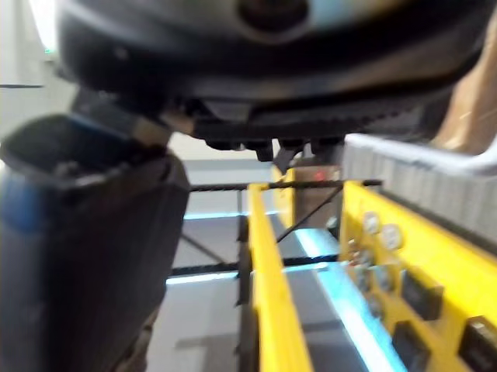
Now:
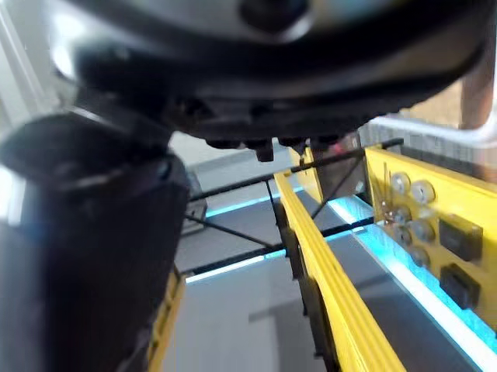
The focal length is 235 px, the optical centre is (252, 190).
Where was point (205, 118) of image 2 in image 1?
on the gripper
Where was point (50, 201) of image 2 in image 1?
on the gripper
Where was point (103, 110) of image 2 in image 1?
on the gripper
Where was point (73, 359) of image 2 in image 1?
on the gripper
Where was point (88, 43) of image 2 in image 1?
moved
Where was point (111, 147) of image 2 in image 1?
on the gripper
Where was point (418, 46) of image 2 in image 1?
on the gripper
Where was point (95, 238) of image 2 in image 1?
on the gripper
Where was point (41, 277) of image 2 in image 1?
on the gripper
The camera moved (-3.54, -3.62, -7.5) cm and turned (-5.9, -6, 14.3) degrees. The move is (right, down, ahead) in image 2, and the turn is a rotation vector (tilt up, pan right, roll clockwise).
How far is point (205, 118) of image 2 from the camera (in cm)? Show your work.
In image 1: it moves with the camera, so can't triangulate
Estimated depth ≈ 6.1 cm
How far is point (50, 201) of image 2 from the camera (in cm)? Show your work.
In image 1: it moves with the camera, so can't triangulate
Estimated depth ≈ 4.0 cm
